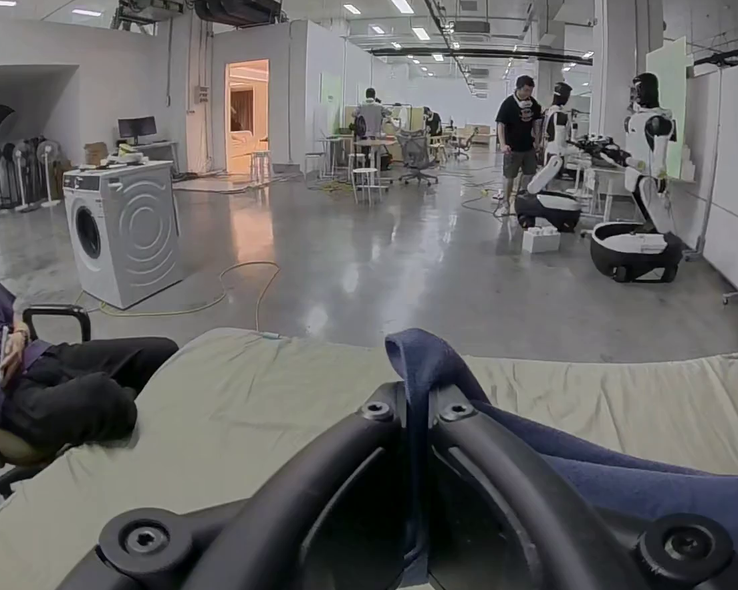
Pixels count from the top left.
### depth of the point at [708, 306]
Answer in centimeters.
approx. 191.6 centimeters

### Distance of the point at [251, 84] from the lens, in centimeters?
approx. 628.1 centimeters

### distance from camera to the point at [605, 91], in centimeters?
approx. 412.1 centimeters

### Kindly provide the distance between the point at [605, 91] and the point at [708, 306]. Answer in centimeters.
approx. 386.1 centimeters

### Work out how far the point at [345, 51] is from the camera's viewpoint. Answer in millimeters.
approx. 6305 millimeters

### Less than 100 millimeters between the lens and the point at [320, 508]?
yep

